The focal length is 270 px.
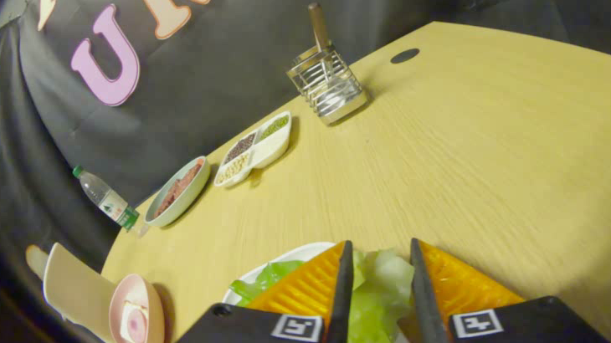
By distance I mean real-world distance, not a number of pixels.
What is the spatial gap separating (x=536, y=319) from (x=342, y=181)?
216 mm

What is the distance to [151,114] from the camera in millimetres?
754

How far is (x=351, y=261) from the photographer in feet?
0.43

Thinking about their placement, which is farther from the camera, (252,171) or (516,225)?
(252,171)

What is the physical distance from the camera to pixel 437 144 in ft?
0.69

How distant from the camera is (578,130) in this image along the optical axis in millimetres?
115

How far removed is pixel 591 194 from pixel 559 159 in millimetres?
39

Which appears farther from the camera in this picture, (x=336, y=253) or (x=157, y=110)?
(x=157, y=110)

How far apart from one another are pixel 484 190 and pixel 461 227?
0.03 metres

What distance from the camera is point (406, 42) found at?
1.613 feet

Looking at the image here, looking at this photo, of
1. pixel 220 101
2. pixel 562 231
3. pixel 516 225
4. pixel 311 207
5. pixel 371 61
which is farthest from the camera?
pixel 220 101

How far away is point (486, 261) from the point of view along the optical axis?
0.378 ft

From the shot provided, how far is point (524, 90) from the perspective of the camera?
178 mm

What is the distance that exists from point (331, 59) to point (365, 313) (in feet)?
1.08

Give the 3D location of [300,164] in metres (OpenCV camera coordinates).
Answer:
(-0.006, -0.010, 0.340)

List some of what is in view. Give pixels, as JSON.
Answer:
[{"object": "bottle", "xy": [106, 197]}]

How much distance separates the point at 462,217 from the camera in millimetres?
146

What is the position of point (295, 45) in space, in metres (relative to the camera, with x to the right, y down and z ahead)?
(-0.043, -0.358, 0.629)
